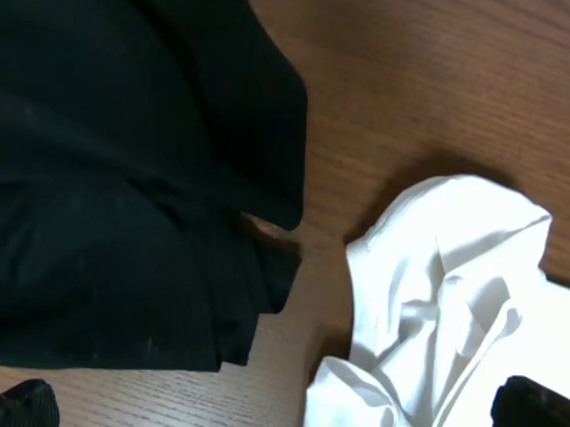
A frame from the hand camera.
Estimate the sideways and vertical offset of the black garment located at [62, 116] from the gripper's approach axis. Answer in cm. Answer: 11 centimetres left, 2 centimetres up
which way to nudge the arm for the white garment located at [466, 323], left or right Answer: right
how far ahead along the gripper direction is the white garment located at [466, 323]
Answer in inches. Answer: 7 inches
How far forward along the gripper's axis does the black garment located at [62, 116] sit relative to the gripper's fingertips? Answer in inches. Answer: 7 inches
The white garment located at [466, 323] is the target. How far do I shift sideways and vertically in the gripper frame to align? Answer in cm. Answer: 12 centimetres right, 11 centimetres down
